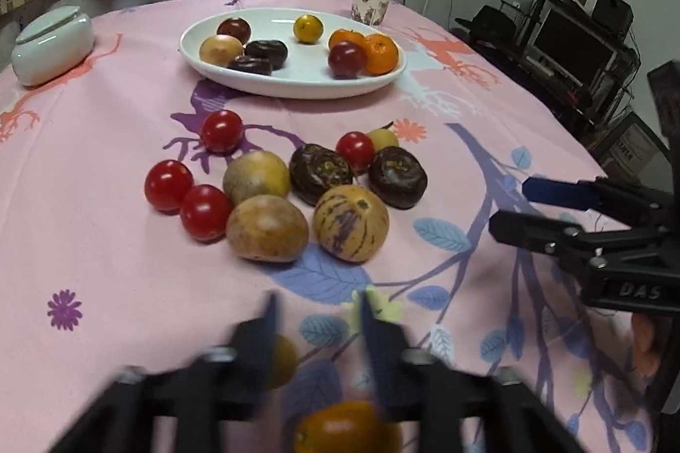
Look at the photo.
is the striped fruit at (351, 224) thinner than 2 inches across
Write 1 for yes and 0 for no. 1
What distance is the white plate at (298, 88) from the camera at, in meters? 0.225 meters
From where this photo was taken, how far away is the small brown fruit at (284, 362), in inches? 4.6 inches
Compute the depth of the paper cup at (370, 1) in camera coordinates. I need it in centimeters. 38.5 centimeters
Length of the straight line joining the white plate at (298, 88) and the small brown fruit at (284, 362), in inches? 7.8 inches
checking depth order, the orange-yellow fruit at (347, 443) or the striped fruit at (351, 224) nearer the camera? the orange-yellow fruit
